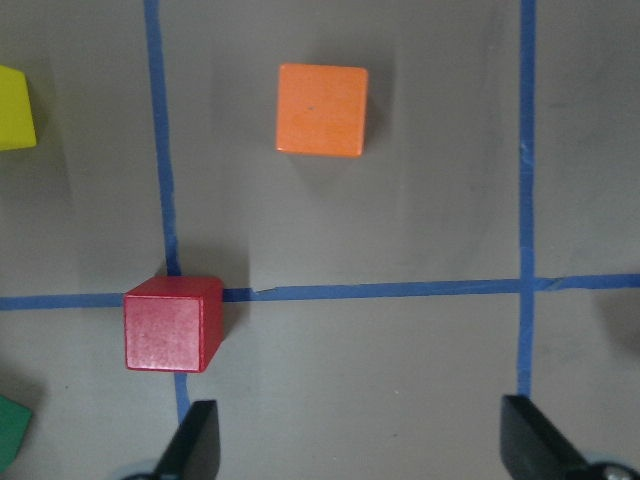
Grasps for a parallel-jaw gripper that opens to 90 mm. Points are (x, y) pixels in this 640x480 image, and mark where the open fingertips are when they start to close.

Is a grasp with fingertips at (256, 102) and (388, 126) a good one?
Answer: Yes

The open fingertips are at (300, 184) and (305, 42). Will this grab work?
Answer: Yes

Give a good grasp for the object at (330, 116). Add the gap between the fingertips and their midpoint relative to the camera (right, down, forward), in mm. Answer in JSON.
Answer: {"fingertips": [[265, 114], [379, 118]], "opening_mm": 71, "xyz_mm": [0, -77, 289]}

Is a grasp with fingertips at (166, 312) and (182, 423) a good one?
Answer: No

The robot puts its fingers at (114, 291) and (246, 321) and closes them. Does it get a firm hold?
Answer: Yes

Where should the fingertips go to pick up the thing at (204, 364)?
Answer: [[158, 259], [179, 373]]

